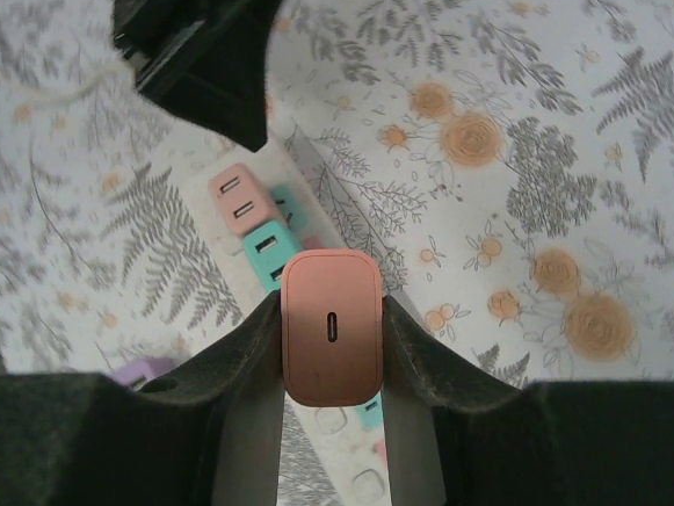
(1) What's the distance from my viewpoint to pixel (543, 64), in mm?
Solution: 322 mm
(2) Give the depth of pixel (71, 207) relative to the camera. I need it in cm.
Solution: 36.2 cm
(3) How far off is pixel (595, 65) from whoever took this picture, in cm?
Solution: 31.5 cm
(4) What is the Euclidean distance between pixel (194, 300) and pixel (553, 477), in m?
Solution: 0.315 m
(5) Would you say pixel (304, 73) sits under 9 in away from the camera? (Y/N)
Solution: N
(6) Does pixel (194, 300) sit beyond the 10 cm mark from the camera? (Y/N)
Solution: Y
